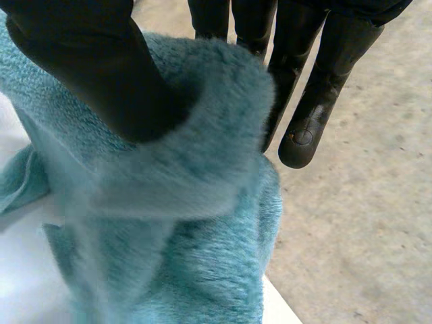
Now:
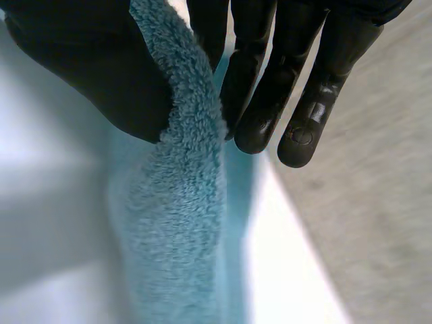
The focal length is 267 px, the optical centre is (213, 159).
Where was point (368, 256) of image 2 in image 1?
[345, 305]
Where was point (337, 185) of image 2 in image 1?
[297, 239]
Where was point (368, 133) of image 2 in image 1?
[311, 185]
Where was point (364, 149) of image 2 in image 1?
[311, 200]
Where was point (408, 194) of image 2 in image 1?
[361, 235]
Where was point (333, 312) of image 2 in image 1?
out of view
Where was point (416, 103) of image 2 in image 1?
[343, 151]
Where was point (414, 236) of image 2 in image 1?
[379, 275]
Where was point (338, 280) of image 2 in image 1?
out of view
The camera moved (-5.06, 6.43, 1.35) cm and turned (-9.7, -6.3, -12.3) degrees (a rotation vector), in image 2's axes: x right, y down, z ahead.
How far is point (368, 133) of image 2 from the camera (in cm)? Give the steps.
Match in image 1: (311, 185)
Lens distortion: small
Corrected for the turn = (311, 185) rotated by (9.7, 6.3, 12.3) degrees = (341, 164)
Disparity in y = 164 − 133 = 31 px
Pixels from centre = 164 − 159 = 5 px
Depth = (focal length × move down − pixels from centre × move ahead) / disparity = (267 × 6.43 − 5 × 1.35) / 31 = (1716.81 − 6.75) / 31 = 1710.06 / 31 = 55.2 cm
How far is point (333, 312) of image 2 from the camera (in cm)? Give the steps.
Match in image 1: out of view, so can't triangulate
Estimated depth ≈ 53.2 cm
